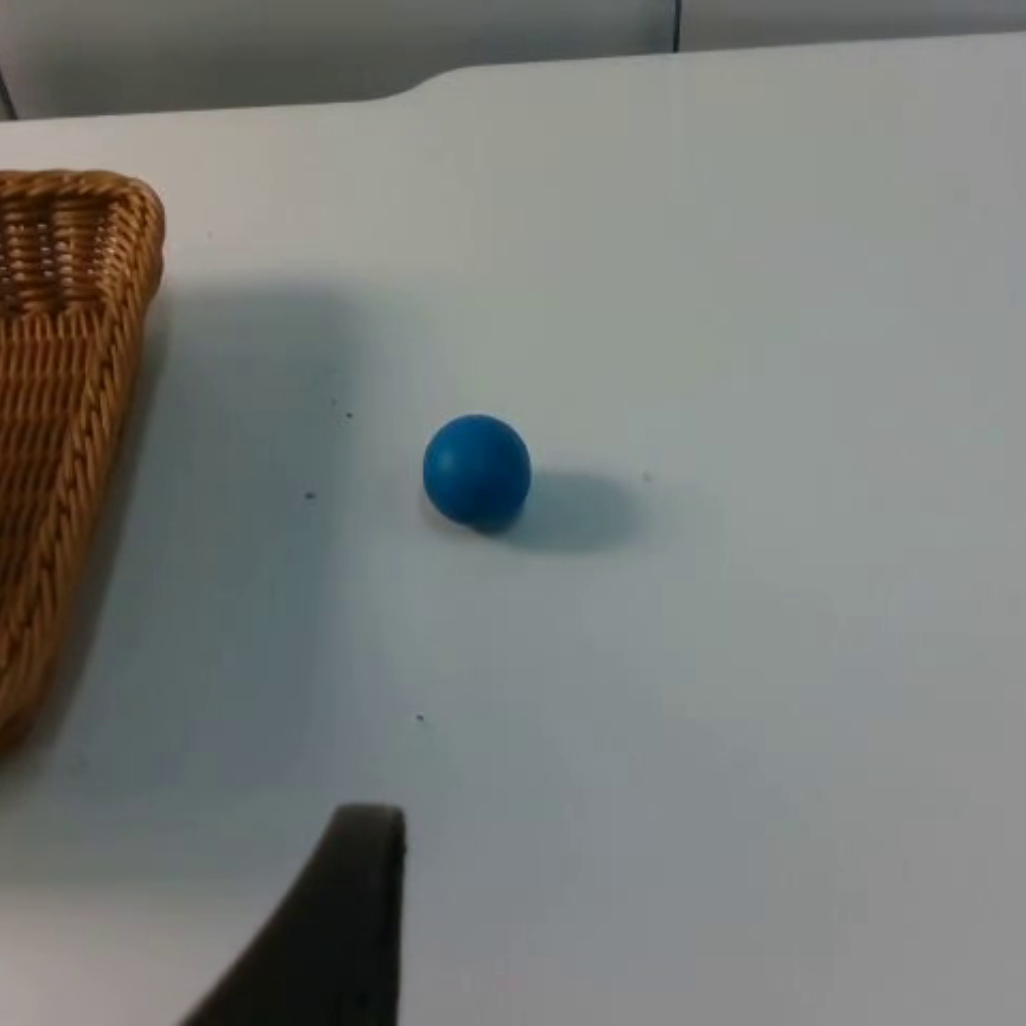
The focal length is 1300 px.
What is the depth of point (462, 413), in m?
0.53
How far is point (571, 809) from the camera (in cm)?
40.9
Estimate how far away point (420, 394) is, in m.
0.54
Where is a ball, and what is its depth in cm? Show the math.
Pixel: (477, 473)
Edges: (477, 415), (477, 531)
Apparent span = 531 - 415 = 116 px
Actual span ≈ 4.2 cm
Distance = focal length * actual span / apparent span = 1300 * 4.2 / 116 = 47.1 cm
